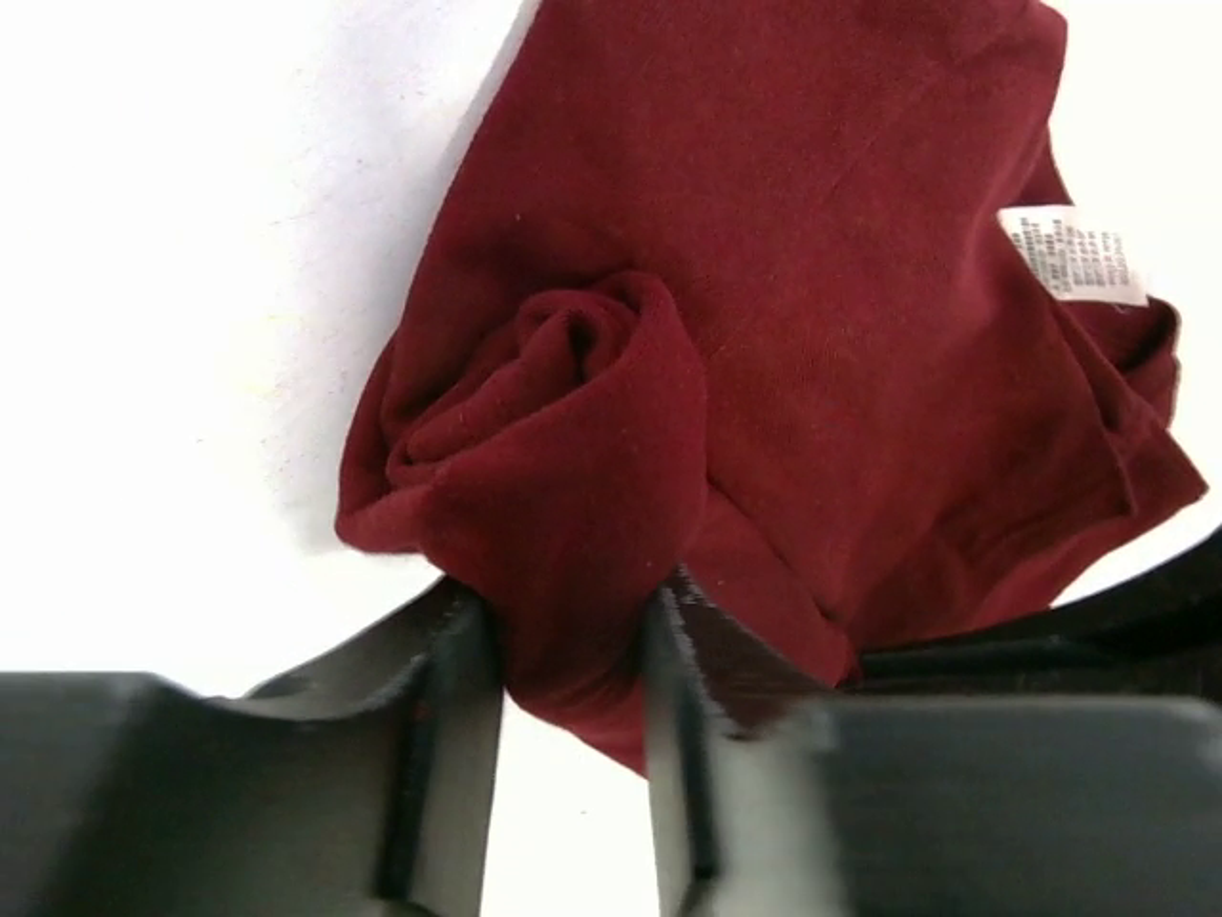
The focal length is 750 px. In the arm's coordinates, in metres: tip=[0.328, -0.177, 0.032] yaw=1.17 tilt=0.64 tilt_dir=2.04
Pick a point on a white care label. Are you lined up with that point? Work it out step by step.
White care label: pixel (1074, 255)
Spot straight below the gripper: (537, 504)
Offset right in the image ~ 0.136 m
Offset up in the image ~ 0.050 m
Image right, in the arm's axes = (cos(yaw), sin(yaw)) = (cos(1.17), sin(1.17)) = (0.390, 0.921)
Image up, in the arm's axes = (-sin(yaw), cos(yaw)) = (-0.921, 0.390)
Move = offset right * image right + offset up * image up = 0.136 * (0.390, 0.921) + 0.050 * (-0.921, 0.390) = (0.007, 0.145) m
Target = tip + move = (0.328, -0.177) + (0.007, 0.145) = (0.335, -0.032) m
Distance to move = sqrt(0.007**2 + 0.145**2) = 0.145 m
Lined up (within 0.02 m)? 0.145 >= 0.02, so no
